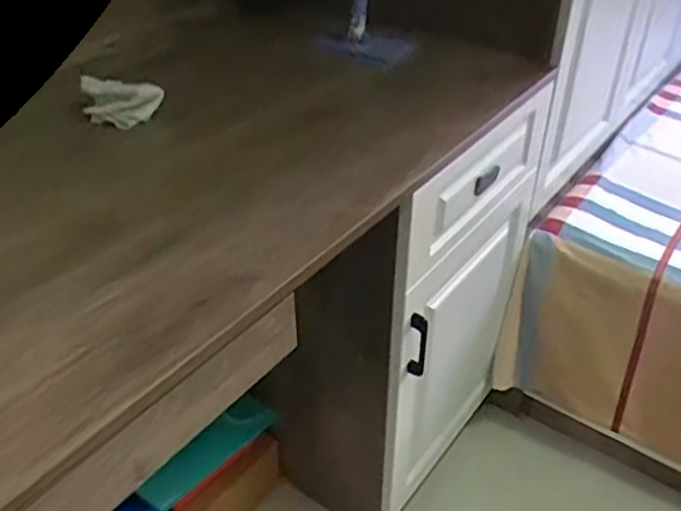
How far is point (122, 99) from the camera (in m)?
0.891
